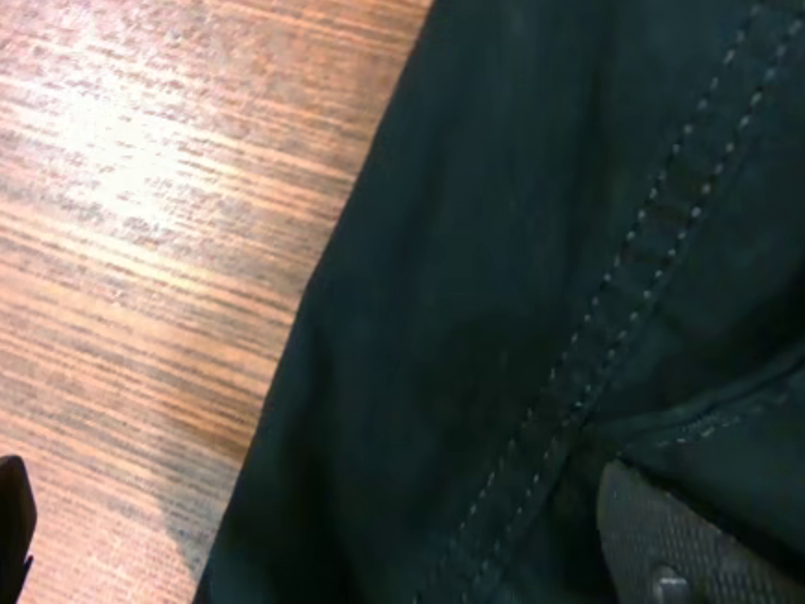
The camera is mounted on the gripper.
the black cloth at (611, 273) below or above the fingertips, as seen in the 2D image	Above
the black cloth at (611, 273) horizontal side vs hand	Right
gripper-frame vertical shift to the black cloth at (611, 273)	Up 1.2 inches
